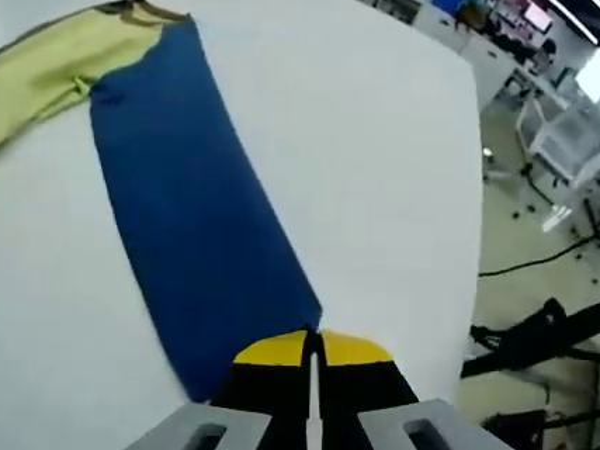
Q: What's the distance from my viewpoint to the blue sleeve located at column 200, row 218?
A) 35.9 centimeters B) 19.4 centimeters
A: B
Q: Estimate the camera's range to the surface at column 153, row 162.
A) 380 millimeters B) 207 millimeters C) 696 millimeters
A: B
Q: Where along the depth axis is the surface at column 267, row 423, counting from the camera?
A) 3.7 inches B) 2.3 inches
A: B
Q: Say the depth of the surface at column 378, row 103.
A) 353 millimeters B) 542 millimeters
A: A
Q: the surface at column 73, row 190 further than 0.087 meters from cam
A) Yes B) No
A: A
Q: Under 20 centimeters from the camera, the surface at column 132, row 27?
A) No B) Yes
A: A
